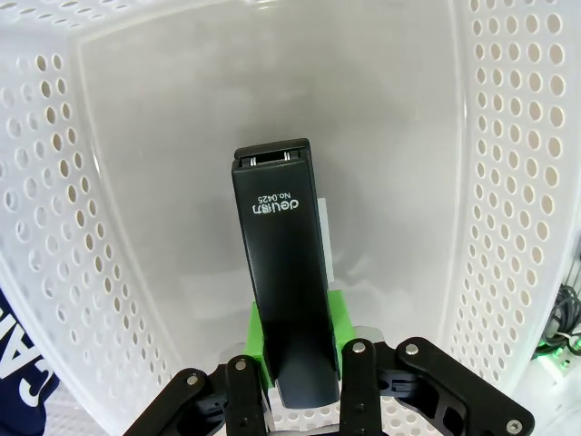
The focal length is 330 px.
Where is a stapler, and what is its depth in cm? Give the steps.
Location: (279, 272)
Edges: (252, 281), (325, 270)
Size in pixels = √((325 − 252)² + (281 − 270)²) = 74 px
Actual size ≈ 2.9 cm
Distance = focal length × actual size / size in pixels = 330 × 2.9 / 74 = 12.9 cm
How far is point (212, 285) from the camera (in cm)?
17.9
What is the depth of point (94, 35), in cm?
12.0
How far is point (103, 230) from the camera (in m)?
0.151
